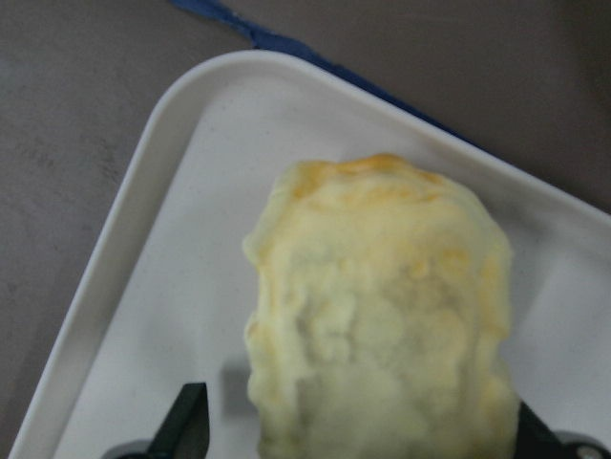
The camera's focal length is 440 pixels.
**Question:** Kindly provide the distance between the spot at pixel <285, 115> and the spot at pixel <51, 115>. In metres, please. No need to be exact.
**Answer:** Best guess: 0.07 m.

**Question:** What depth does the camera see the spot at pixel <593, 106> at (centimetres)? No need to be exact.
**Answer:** Approximately 14 cm.

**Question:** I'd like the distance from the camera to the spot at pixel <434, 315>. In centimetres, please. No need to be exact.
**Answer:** The camera is 10 cm from the spot at pixel <434, 315>.

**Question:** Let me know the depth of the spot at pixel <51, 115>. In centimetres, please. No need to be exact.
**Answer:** Depth: 14 cm.

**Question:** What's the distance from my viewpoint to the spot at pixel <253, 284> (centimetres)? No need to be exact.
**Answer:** I'd estimate 14 cm.

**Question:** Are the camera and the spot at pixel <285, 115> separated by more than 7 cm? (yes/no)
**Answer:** Yes

